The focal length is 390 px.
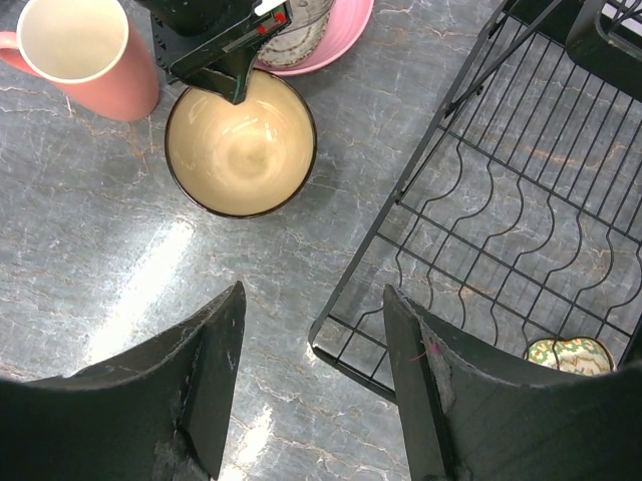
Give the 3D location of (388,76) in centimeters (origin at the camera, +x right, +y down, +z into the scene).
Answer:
(7.5, -17.6, 41.7)

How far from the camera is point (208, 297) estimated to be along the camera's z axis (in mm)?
382

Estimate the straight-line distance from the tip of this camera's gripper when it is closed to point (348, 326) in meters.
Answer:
0.24

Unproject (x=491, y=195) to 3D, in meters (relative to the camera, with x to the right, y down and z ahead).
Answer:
(0.178, -0.047, 0.404)

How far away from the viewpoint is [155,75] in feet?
1.22

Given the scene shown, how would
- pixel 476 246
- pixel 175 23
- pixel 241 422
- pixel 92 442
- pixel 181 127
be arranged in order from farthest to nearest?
pixel 476 246 > pixel 241 422 > pixel 181 127 > pixel 175 23 > pixel 92 442

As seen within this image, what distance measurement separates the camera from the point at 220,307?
11.9 cm

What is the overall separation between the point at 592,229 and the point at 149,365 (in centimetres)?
46.0

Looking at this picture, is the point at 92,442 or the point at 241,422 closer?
the point at 92,442

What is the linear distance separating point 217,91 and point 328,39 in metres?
0.14

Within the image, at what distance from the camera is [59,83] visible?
0.956 feet

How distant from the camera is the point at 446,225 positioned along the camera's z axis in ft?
1.31

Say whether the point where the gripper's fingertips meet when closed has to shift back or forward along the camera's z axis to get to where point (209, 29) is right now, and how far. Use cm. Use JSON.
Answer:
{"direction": "forward", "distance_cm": 10.4}

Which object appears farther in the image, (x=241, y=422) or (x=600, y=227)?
(x=600, y=227)

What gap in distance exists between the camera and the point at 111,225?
1.255 feet

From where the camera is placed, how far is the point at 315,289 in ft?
1.28

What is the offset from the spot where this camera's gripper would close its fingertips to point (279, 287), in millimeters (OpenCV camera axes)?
(-37, 25, 238)

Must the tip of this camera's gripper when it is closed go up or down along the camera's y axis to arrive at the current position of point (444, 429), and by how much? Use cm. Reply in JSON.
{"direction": "down", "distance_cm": 1.8}

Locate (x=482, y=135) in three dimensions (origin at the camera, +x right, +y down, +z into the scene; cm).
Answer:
(17.1, -11.1, 40.9)

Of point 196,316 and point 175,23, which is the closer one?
point 196,316

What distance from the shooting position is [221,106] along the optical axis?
1.180ft

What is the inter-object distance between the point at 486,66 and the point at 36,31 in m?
0.42

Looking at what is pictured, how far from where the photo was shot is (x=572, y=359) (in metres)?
0.37

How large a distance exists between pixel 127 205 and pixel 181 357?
34.7cm

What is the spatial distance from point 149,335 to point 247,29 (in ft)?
0.93

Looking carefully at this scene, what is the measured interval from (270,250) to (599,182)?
0.36m

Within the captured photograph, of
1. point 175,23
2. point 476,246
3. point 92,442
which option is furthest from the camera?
point 476,246
